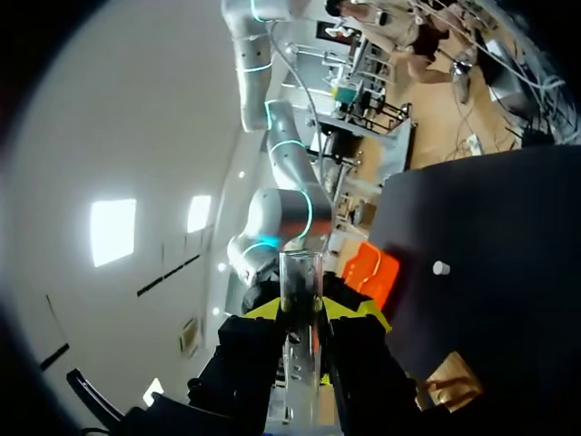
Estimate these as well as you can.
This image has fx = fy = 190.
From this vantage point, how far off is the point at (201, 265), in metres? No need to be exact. around 3.54 metres
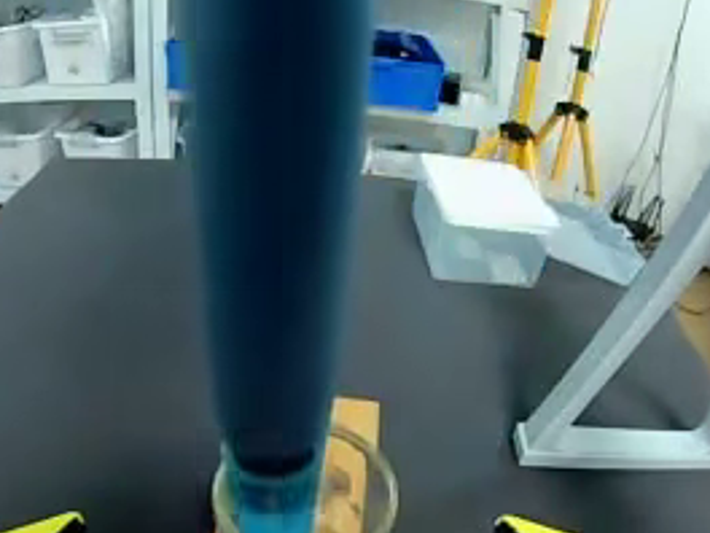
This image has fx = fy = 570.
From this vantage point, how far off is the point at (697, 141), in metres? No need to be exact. around 2.30 metres
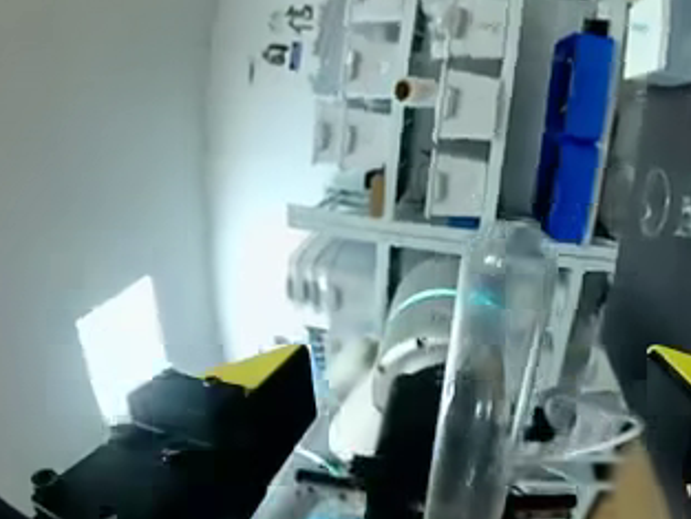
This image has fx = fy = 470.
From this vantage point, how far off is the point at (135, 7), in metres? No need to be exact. around 1.82 metres
